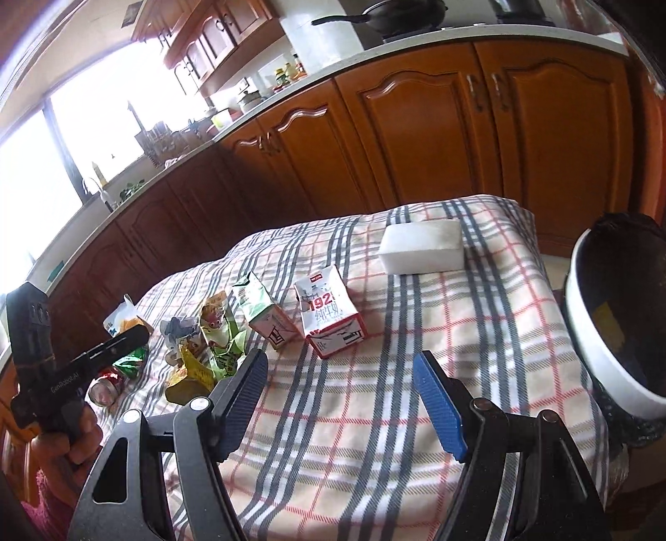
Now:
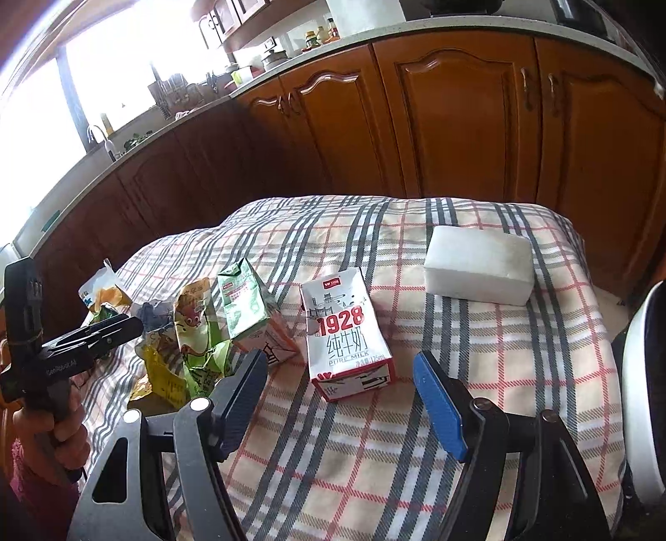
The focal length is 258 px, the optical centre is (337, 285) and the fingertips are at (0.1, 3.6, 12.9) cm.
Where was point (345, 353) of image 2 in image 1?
[327, 317]
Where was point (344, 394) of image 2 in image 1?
[332, 350]
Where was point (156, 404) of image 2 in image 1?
[190, 386]
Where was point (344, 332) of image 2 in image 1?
[326, 306]
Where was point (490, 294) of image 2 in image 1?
[433, 264]
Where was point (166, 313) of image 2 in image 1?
[190, 325]
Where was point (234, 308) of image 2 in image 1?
[248, 305]
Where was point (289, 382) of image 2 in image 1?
[293, 353]
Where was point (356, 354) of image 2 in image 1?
[335, 316]
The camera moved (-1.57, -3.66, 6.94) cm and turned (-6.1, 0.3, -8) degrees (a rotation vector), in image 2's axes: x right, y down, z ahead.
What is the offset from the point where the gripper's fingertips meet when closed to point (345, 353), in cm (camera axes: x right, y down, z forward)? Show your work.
In image 1: (327, 317)
Lens distortion: small
With the camera's turn undone = (327, 317) rotated by (6.1, -0.3, 8) degrees = (323, 288)
Disparity in y = 288 - 353 = -65 px
Pixels from centre = 288 - 285 = 3 px
Depth = (focal length * move down - pixels from centre * move ahead) / disparity = (258 * (-3.66) - 3 * 6.94) / (-65) = (-944.28 - 20.82) / (-65) = -965.1 / (-65) = 14.8 cm
Right of the camera = (x - centre x) * depth / focal length = (345 - 337) * 14.8 / 258 = 0.5 cm
Down from the camera = (y - centre y) * depth / focal length = (353 - 285) * 14.8 / 258 = 3.9 cm
Offset = (right, down, depth) - fingertips = (0.5, 3.9, 14.8) - (0.1, 3.6, 12.9) = (0.4, 0.3, 1.9) cm
Would closing now pinch that exact spot? no
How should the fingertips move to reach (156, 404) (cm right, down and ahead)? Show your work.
In image 1: (190, 386)
Lens distortion: too large to triangulate
Estimated depth ~ 14.7 cm
Right of the camera ~ -14.1 cm
Down from the camera ~ 9.2 cm
Offset = (right, down, depth) - fingertips = (-14.1, 9.2, 14.7) - (0.1, 3.6, 12.9) = (-14.2, 5.6, 1.8) cm
Would closing now pinch that exact spot? no
